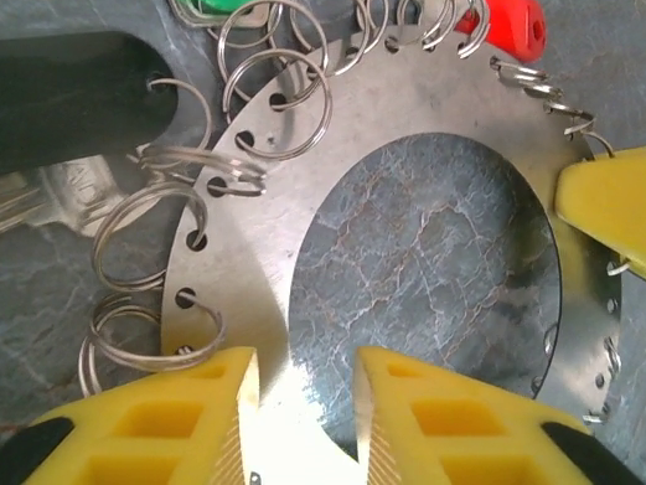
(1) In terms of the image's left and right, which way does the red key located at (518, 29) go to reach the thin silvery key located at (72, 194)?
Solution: Left.
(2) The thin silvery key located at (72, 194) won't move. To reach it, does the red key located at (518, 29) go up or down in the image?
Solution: Down.
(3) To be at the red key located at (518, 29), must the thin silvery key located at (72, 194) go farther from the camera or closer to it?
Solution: Farther.
